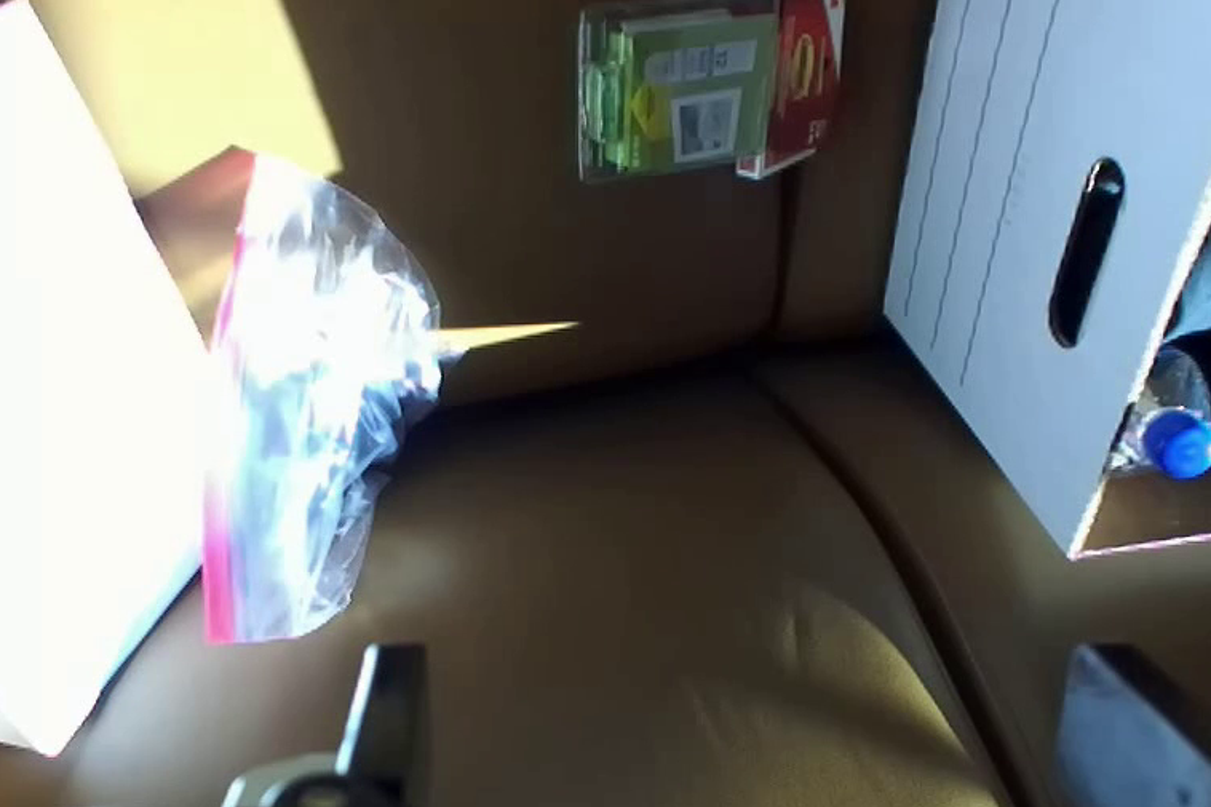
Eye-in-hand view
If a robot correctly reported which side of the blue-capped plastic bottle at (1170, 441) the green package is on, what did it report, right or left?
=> left
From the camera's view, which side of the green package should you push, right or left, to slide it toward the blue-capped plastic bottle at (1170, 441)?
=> left
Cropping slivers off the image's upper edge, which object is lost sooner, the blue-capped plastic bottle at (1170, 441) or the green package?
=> the green package
